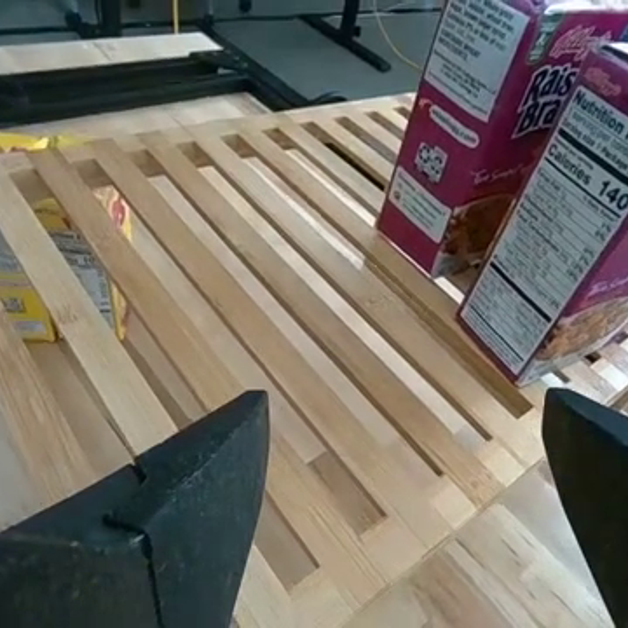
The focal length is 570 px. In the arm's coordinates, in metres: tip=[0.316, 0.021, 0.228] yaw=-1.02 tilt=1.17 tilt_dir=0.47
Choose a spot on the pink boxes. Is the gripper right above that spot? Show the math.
Pink boxes: at (578, 157)
Where the gripper would land: (345, 571)
Gap right in the image ≈ 0.057 m
Gap up in the image ≈ 0.097 m
Image right, in the arm's axes = (cos(yaw), sin(yaw)) = (cos(-1.02), sin(-1.02)) = (0.523, -0.852)
Image up, in the arm's axes = (-sin(yaw), cos(yaw)) = (0.852, 0.523)
Move = gap right * image right + gap up * image up = 0.057 * (0.523, -0.852) + 0.097 * (0.852, 0.523) = (0.112, 0.002) m
Goal = tip + move = (0.316, 0.021) + (0.112, 0.002) = (0.428, 0.023) m
Length of the move = sqrt(0.112^2 + 0.002^2) = 0.112 m
Lined up (within 0.02 m)? 0.112 >= 0.02, so no
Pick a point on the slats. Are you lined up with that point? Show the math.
Slats: at (35, 262)
Where the gripper would land: (345, 571)
Gap right in the image ≈ -0.127 m
Gap up in the image ≈ 0.107 m
Image right, in the arm's axes = (cos(yaw), sin(yaw)) = (cos(-1.02), sin(-1.02)) = (0.523, -0.852)
Image up, in the arm's axes = (-sin(yaw), cos(yaw)) = (0.852, 0.523)
Move = gap right * image right + gap up * image up = -0.127 * (0.523, -0.852) + 0.107 * (0.852, 0.523) = (0.025, 0.164) m
Goal = tip + move = (0.316, 0.021) + (0.025, 0.164) = (0.341, 0.185) m
Length of the move = sqrt(0.025^2 + 0.164^2) = 0.166 m
Lined up (within 0.02 m)? 0.166 >= 0.02, so no
